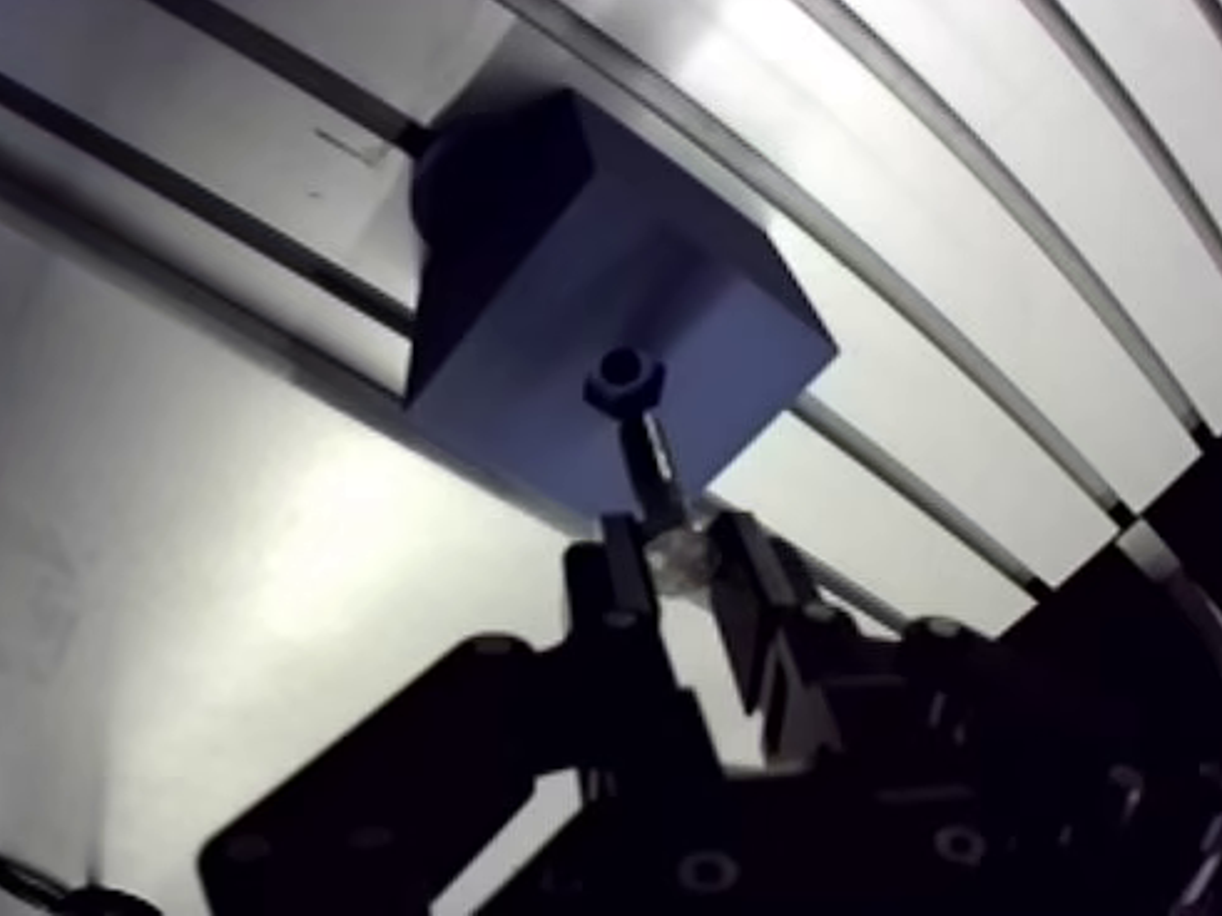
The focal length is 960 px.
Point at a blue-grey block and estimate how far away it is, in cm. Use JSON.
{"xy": [591, 255], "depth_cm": 20.0}
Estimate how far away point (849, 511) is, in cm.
33.4
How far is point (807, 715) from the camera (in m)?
0.119
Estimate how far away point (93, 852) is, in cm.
45.3
